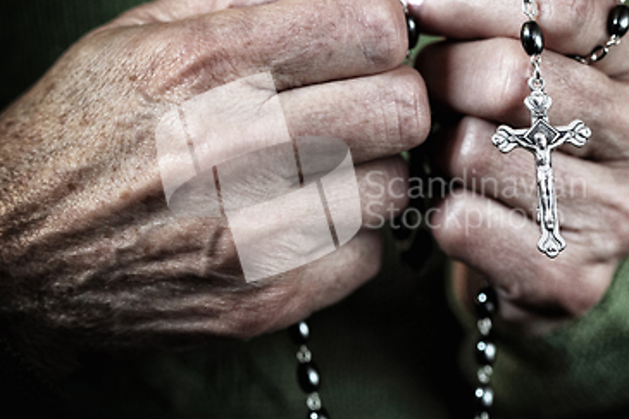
**What would the silver crucifix measure tip to tip?
(A) 44 millimetres
(B) 20 millimetres**
(A)

**Can I get the width of the silver crucifix?
(A) 22 millimetres
(B) 3 millimetres
(C) 11 millimetres
(D) 5 millimetres**
(A)

**distance camera the silver crucifix
(A) 358 millimetres
(B) 187 millimetres**
(B)

